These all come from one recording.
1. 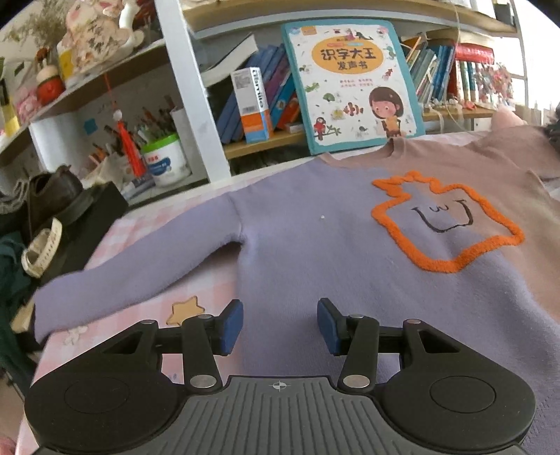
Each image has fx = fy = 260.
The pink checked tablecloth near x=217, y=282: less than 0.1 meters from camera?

Nope.

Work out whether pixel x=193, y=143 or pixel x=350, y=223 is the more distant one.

Pixel x=193, y=143 is the more distant one.

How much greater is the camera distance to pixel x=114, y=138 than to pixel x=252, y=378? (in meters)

Depth difference is 0.473 meters.

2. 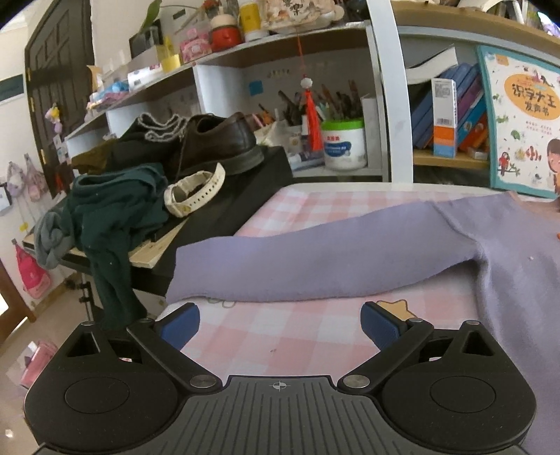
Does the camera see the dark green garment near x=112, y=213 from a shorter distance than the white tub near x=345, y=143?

Yep.

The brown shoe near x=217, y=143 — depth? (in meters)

Its depth is about 0.385 meters.

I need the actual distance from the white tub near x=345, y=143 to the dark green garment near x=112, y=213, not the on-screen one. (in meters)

0.424 meters or so.

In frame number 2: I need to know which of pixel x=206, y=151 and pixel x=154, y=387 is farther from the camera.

The more distant is pixel x=206, y=151.

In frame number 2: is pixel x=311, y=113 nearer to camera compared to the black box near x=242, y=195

Nope.

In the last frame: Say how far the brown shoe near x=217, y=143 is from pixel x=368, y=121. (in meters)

Looks like 0.292 meters.

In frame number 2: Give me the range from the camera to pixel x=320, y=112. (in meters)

Around 0.549 meters.

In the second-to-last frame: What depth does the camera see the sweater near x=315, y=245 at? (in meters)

Roughly 0.231 meters from the viewpoint.

